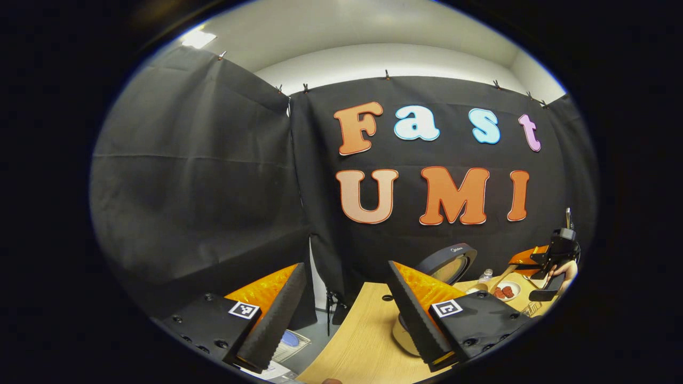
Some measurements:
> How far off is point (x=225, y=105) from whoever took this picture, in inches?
Maybe 18.8 inches.
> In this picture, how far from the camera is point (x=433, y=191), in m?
0.689 meters or so.
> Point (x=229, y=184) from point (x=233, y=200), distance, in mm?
Roughly 67 millimeters.
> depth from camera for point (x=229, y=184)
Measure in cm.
About 49.9 centimeters from the camera.
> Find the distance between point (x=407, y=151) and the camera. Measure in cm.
About 73.2 centimeters from the camera.
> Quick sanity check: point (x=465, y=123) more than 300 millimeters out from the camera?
Yes
